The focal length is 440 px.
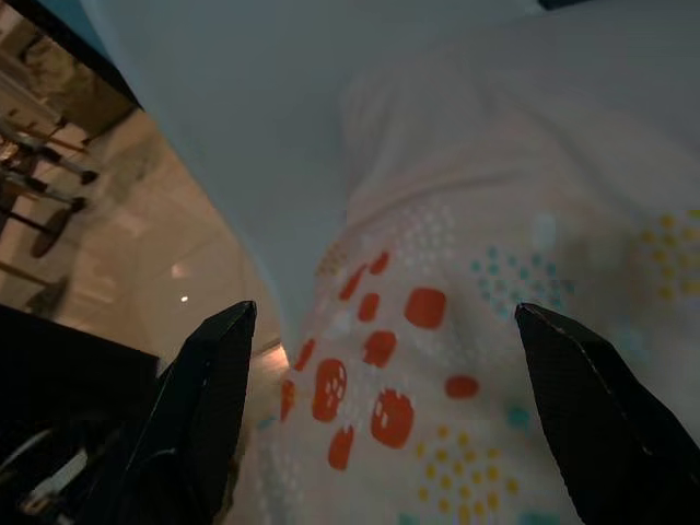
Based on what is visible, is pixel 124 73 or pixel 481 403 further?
pixel 124 73

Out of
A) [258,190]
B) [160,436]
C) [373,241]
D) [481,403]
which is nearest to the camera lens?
[160,436]

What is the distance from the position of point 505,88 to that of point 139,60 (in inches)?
11.96

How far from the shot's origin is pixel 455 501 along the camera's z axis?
222 millimetres

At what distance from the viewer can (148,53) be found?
378mm

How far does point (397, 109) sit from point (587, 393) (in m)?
0.337

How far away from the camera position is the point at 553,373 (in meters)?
0.094

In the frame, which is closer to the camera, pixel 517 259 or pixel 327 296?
pixel 517 259

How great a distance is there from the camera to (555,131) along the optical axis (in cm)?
29.4

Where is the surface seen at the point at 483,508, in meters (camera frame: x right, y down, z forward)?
(0.064, 0.121, 0.213)

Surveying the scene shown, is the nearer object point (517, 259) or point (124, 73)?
point (517, 259)

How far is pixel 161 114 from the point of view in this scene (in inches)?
15.90

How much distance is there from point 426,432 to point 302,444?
0.099 m

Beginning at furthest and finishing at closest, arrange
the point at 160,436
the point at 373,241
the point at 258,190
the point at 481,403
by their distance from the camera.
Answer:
1. the point at 258,190
2. the point at 373,241
3. the point at 481,403
4. the point at 160,436

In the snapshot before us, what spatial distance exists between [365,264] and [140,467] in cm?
27.5

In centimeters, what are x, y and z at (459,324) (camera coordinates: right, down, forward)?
(6.5, 4.0, 26.5)

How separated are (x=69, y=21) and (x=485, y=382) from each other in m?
0.497

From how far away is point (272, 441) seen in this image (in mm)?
322

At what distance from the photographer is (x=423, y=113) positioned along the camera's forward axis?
1.196 feet

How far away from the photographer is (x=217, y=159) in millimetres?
440

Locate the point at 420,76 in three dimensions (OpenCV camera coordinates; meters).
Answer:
(0.059, -0.155, 0.382)

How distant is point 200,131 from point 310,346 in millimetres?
233

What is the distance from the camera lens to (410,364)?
0.878 ft
